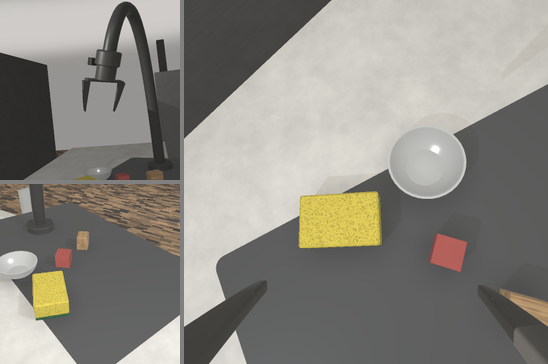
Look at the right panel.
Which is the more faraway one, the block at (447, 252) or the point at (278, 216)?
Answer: It's the point at (278, 216).
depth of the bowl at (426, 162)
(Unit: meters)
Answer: Estimated at 0.381m.
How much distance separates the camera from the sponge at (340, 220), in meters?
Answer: Estimated at 0.343m.
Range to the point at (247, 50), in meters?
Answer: 0.554m, roughly.
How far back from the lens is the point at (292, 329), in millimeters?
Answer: About 357mm.
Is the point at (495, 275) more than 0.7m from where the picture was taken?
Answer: no
